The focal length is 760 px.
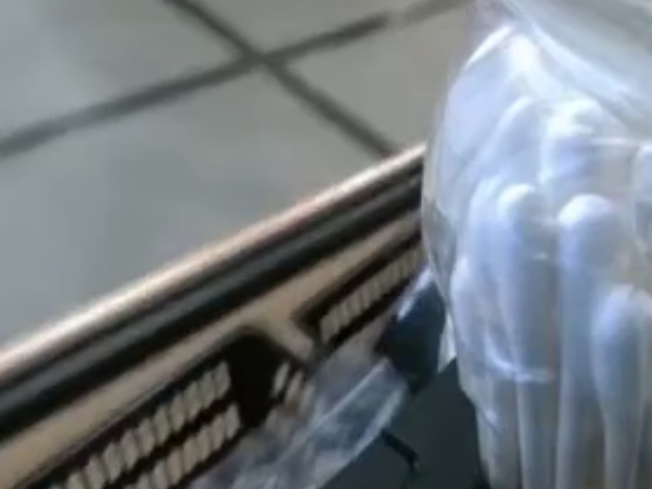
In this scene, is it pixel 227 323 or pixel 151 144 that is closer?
pixel 227 323

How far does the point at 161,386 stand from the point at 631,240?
0.24 metres

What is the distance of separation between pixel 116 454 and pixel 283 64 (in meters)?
2.08

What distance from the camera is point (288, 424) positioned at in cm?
28.5

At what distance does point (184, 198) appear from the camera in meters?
1.79

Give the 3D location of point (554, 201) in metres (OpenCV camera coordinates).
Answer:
(0.022, -0.004, 0.071)

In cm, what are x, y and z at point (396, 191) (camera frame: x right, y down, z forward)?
(4.1, -3.0, 43.2)

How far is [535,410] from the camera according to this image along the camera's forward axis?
6.7 centimetres

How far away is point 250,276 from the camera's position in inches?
14.86

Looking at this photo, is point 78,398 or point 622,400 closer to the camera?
point 622,400

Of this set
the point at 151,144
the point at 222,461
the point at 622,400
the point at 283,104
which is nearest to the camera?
the point at 622,400

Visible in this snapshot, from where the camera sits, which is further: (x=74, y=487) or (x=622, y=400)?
(x=74, y=487)

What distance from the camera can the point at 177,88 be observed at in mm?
2126

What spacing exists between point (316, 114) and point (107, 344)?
5.895 ft

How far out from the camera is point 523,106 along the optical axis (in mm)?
82

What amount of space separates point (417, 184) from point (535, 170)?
365 millimetres

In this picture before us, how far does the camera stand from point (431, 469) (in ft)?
0.22

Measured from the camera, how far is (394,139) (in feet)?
6.70

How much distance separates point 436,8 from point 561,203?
272.9cm

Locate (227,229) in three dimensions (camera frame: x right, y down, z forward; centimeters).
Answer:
(-20.5, -3.3, 172.8)

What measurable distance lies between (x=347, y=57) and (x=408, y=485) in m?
2.35

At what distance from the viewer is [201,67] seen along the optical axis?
7.281 feet

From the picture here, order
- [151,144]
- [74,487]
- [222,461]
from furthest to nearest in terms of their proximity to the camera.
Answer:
[151,144]
[222,461]
[74,487]
